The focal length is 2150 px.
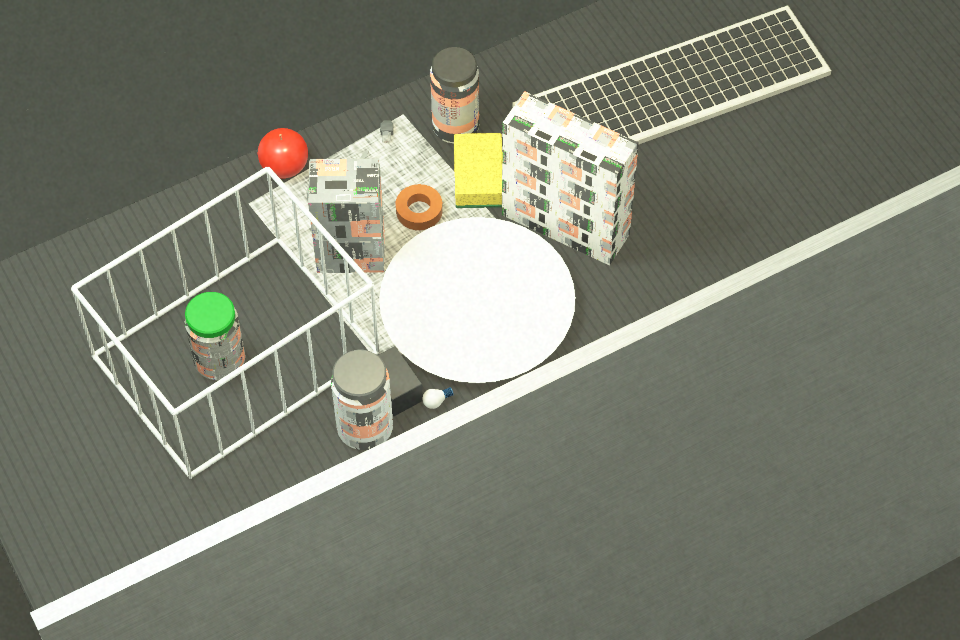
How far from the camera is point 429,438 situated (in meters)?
2.089

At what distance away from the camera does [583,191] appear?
2761 millimetres

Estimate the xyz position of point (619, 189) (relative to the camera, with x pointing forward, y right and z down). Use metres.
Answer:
(2.734, 0.178, -0.166)

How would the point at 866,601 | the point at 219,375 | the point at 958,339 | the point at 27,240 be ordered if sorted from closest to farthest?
the point at 958,339
the point at 219,375
the point at 866,601
the point at 27,240

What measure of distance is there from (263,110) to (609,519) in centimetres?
151.3

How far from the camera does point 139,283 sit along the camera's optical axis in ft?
9.375

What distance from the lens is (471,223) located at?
2.881 metres

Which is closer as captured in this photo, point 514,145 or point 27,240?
point 514,145

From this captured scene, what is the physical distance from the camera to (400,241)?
9.483 ft

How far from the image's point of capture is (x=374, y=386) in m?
2.611

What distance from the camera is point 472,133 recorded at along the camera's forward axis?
2966 mm

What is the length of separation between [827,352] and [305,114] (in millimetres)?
1561

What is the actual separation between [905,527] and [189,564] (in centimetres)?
134.9

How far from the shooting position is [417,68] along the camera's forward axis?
380.8cm

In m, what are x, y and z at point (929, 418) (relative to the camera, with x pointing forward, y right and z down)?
(2.753, 0.576, 0.126)

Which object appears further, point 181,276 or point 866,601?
point 866,601

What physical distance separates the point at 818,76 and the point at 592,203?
458 millimetres
